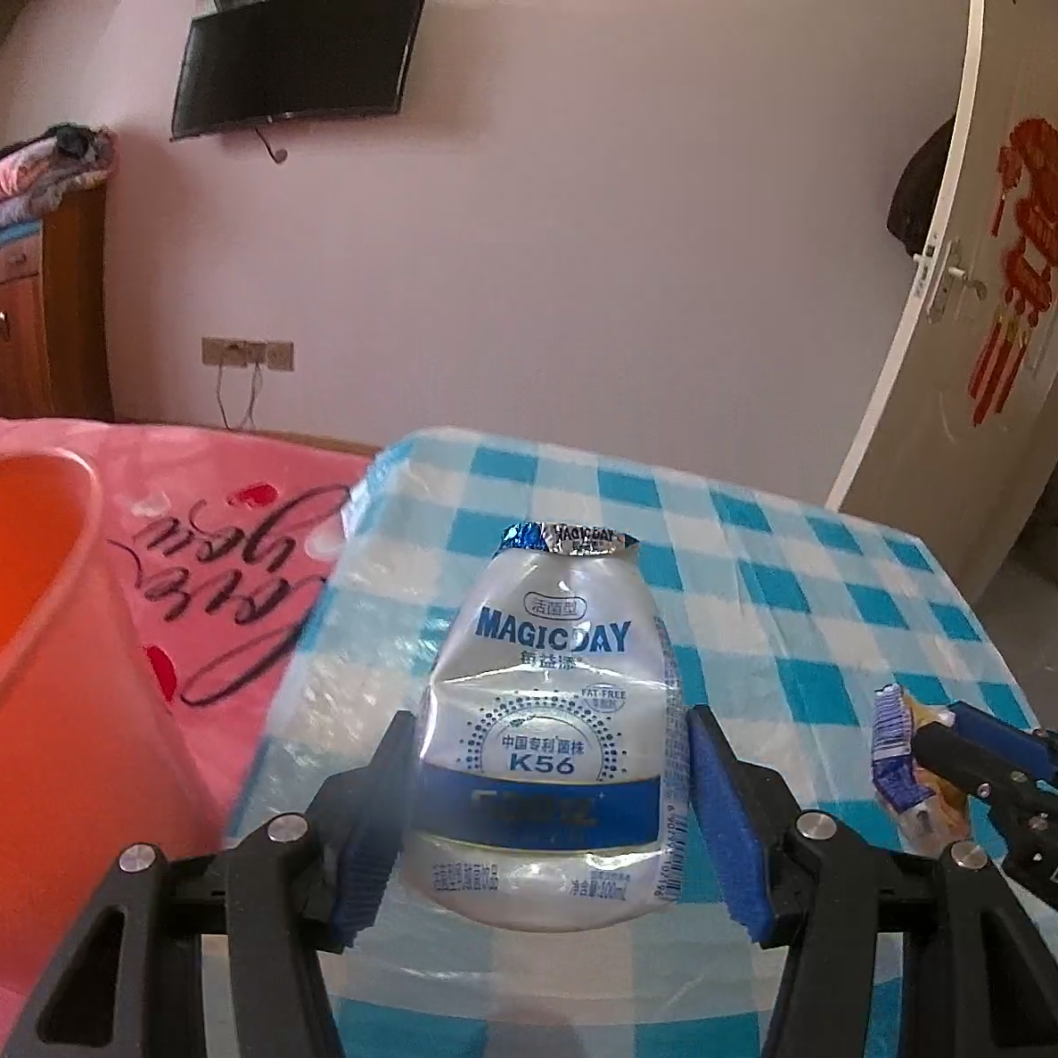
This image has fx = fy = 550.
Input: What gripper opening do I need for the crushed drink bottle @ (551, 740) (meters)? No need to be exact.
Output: About 0.05 meters.
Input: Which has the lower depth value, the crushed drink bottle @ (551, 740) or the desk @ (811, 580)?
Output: the crushed drink bottle
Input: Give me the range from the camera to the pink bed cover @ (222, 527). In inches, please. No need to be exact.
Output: Somewhere near 19 inches.
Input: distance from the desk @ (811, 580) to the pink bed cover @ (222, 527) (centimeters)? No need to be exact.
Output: They're about 57 centimeters apart.
